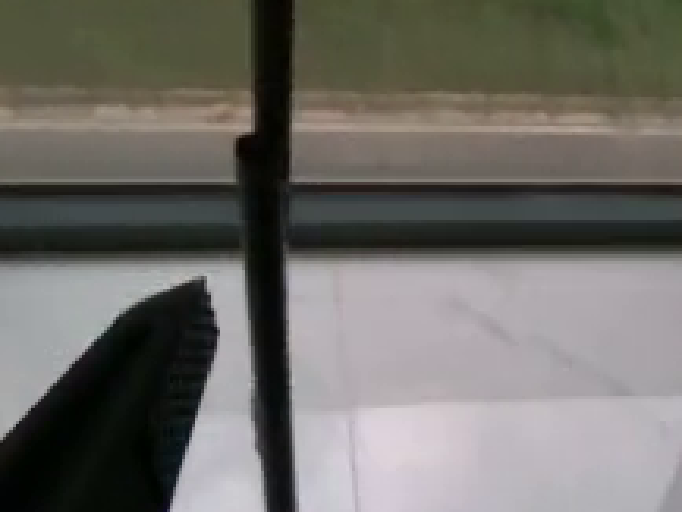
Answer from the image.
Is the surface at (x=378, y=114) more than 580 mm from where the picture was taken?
Yes

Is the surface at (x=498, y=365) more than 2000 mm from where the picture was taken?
No

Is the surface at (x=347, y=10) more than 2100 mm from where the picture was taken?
No

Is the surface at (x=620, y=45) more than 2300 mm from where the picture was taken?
No

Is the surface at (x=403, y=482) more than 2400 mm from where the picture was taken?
No

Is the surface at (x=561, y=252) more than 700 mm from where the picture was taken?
Yes

